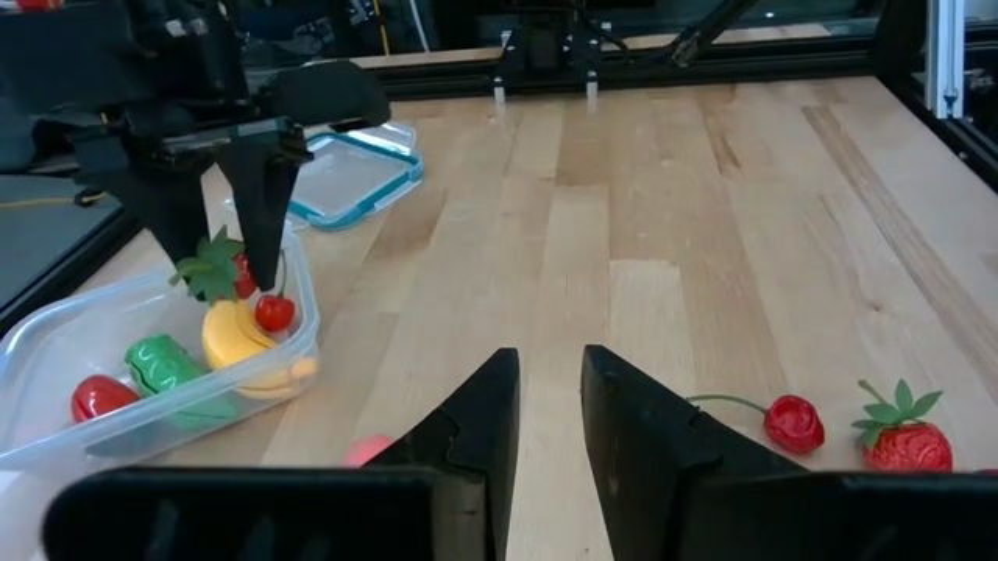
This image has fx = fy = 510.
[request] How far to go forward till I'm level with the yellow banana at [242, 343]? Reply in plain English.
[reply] The axial distance from the jaws to the yellow banana at [242, 343] is 16.8cm.
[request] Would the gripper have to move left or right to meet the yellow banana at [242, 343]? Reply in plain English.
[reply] The side of the gripper that the yellow banana at [242, 343] is on is the left.
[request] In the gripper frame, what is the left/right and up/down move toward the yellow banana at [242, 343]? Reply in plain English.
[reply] Aligning the claw with the yellow banana at [242, 343] in the gripper's frame takes 16.4cm to the left and 7.7cm down.
